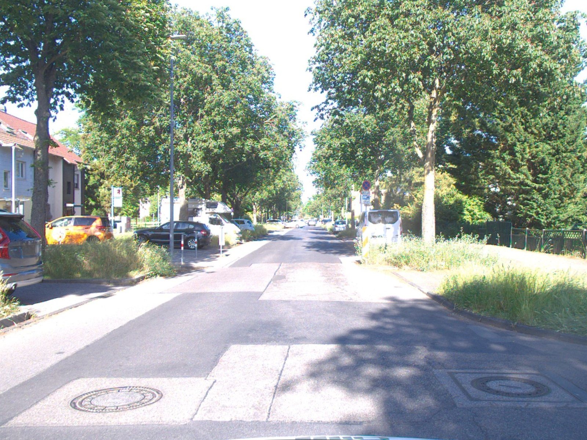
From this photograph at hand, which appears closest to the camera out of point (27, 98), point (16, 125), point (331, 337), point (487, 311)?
point (331, 337)

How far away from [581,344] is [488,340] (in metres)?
1.15

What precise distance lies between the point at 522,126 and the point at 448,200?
20766 millimetres

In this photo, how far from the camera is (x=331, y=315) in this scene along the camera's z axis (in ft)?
31.8

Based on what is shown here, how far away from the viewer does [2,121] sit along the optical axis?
153 feet

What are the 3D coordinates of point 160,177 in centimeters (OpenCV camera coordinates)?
(-879, -269, 3954)

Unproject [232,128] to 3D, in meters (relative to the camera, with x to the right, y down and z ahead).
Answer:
(-3.55, -5.09, 34.57)

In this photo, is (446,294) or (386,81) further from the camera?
(386,81)

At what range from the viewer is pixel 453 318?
954 centimetres

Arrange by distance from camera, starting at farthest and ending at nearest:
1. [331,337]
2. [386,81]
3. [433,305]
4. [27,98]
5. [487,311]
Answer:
1. [27,98]
2. [386,81]
3. [433,305]
4. [487,311]
5. [331,337]

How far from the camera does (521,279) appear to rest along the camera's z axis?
9835 millimetres

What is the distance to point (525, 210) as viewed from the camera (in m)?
26.6

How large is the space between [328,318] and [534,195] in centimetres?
1900

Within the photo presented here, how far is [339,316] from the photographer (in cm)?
949

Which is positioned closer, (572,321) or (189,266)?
(572,321)

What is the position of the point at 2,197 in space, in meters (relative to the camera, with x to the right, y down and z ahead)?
(-19.69, -1.45, 40.66)

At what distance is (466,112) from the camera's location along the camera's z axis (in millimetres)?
27456

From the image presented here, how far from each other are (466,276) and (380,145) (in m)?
25.1

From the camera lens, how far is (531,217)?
28331mm

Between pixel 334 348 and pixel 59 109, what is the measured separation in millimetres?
15657

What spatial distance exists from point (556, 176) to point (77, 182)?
46177 mm

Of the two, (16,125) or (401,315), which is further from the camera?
(16,125)

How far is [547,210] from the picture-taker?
2567 centimetres
